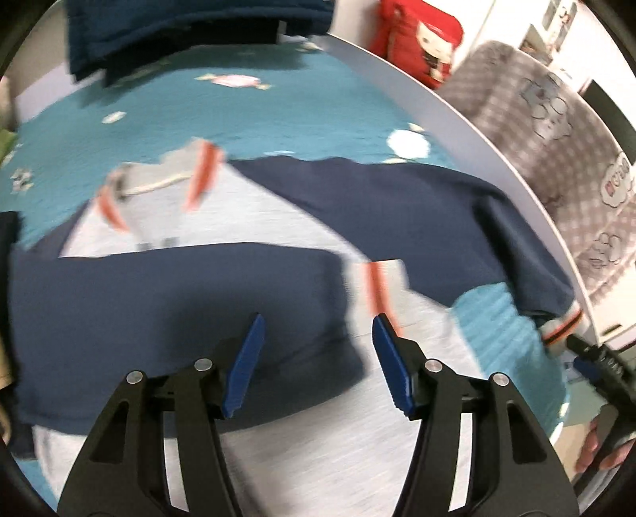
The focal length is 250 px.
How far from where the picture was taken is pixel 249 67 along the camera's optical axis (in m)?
0.41

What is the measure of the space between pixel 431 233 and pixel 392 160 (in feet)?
0.41

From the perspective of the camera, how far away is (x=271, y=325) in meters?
0.17

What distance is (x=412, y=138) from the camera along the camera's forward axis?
35.3 cm

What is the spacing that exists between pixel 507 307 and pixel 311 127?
351 millimetres

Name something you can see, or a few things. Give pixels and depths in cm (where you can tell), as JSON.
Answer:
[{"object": "teal quilt", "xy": [247, 123], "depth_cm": 29.6}, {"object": "bed", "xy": [417, 96], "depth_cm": 35.7}, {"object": "checked blanket", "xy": [557, 131]}, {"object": "red cushion", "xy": [417, 40]}, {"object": "jacket", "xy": [207, 175], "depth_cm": 21.4}]

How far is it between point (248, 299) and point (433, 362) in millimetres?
134

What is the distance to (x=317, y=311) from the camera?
7.00 inches

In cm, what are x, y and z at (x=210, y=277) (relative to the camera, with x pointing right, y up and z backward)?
(-8.3, -1.7, -17.2)

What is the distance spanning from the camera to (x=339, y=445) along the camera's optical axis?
0.13m

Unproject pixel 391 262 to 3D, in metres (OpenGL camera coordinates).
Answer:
(0.066, -0.007, -0.213)

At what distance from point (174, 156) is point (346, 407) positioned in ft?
0.98

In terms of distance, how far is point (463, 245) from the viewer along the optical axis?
0.808ft

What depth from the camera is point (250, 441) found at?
0.407ft

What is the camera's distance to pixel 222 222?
201 millimetres

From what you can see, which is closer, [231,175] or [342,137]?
[231,175]

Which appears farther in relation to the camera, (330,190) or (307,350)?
(330,190)
